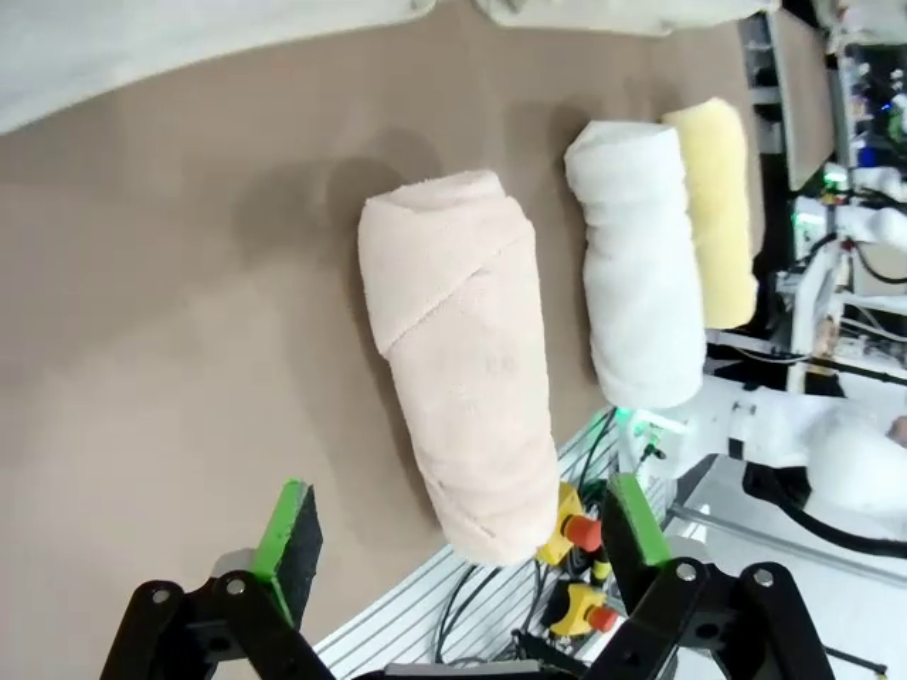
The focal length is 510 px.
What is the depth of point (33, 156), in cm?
13.9
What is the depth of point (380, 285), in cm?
22.0
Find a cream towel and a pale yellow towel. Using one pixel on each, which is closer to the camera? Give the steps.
Cream towel: at (445, 244), depth ≈ 20.1 cm
Pale yellow towel: at (710, 128), depth ≈ 38.1 cm
Compare the depths: 20.1 < 38.1
Closer: cream towel
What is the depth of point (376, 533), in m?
0.281
